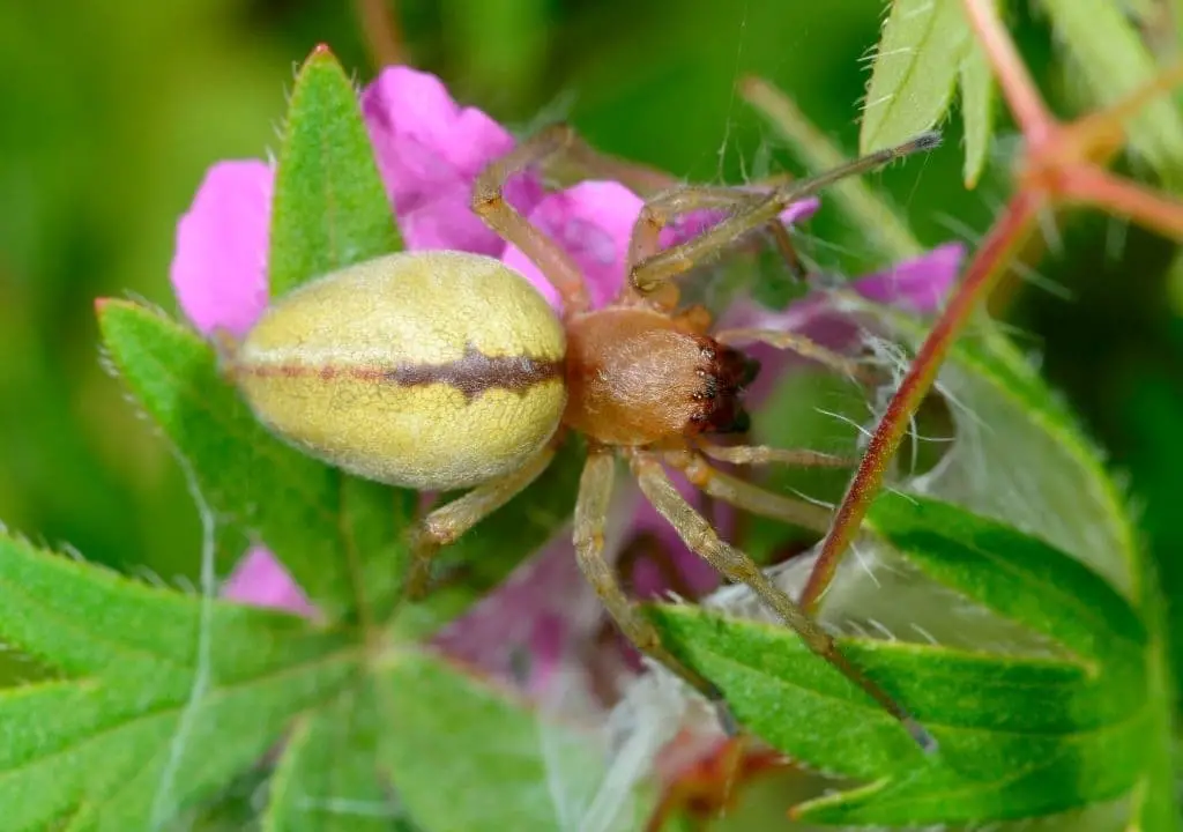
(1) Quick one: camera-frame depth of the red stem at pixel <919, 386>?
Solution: about 4.2 cm
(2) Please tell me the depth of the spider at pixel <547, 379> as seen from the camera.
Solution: about 5.1 cm
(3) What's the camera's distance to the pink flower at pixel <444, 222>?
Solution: about 5.3 cm
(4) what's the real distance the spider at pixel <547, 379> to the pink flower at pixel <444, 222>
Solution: about 0.5 cm
